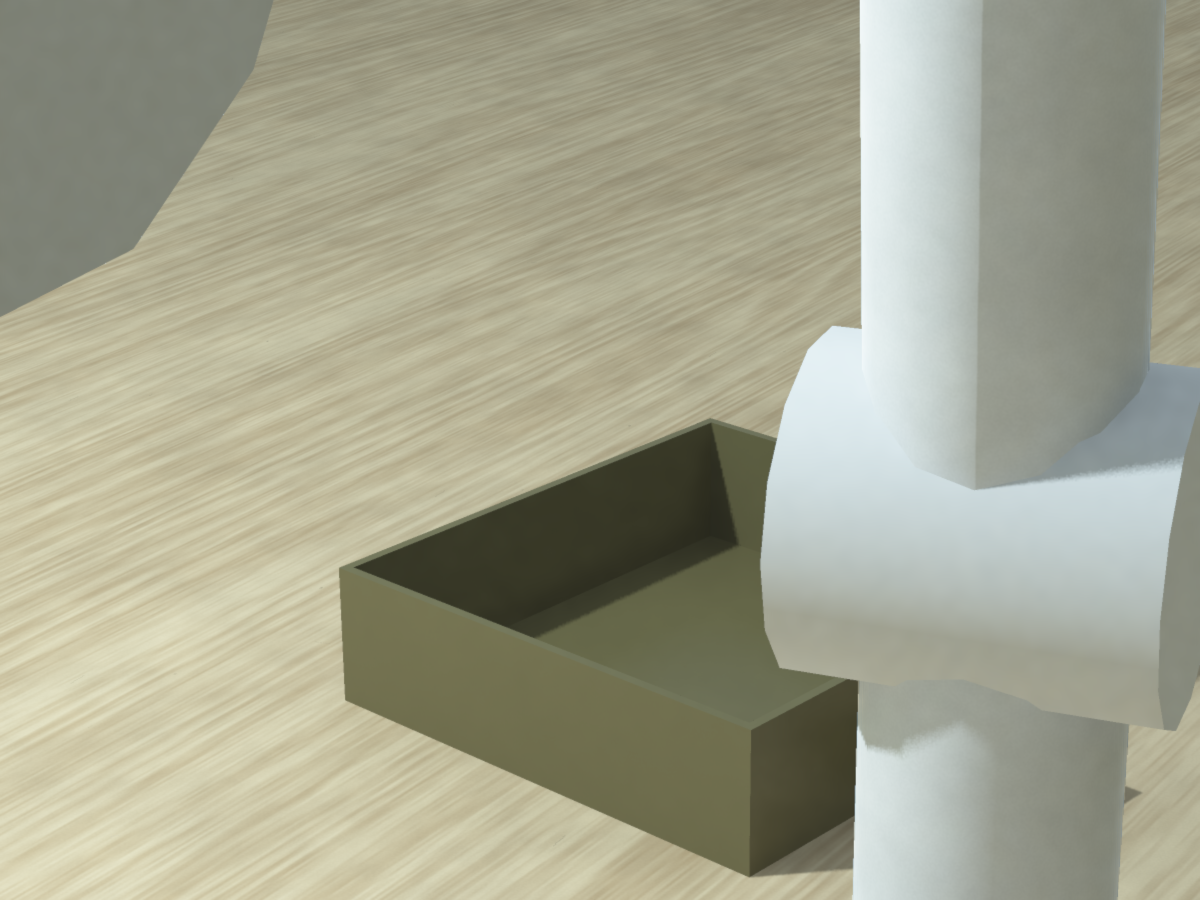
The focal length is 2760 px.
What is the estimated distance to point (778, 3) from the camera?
2.353 m

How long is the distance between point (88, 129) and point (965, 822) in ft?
1.963

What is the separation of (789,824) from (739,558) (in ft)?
0.858

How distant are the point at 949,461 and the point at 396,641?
1.286ft

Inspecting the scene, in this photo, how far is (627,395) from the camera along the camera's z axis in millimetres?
1444

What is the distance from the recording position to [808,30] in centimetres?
225.4

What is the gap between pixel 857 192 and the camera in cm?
180.2

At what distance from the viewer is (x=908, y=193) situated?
70.9 centimetres

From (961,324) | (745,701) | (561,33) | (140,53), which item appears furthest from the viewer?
(561,33)

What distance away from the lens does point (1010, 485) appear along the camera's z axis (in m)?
0.731

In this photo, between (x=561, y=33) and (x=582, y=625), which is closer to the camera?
(x=582, y=625)

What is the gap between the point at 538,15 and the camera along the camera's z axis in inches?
91.21

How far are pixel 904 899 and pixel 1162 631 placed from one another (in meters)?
0.123

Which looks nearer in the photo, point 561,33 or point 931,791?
point 931,791

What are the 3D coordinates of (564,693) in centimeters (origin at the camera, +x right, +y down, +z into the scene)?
(-1.3, 9.0, 101.9)

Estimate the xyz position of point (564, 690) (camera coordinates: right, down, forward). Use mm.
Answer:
(-13, 89, 1018)

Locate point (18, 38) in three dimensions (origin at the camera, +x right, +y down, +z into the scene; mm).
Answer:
(-41, -29, 196)

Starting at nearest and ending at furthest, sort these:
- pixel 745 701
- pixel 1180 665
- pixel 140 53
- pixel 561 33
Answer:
pixel 140 53
pixel 1180 665
pixel 745 701
pixel 561 33

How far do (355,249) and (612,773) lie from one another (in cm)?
73.9

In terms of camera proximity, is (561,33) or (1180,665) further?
(561,33)

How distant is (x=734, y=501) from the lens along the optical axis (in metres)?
1.244

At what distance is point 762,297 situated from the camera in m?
1.597

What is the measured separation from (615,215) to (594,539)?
0.590 metres
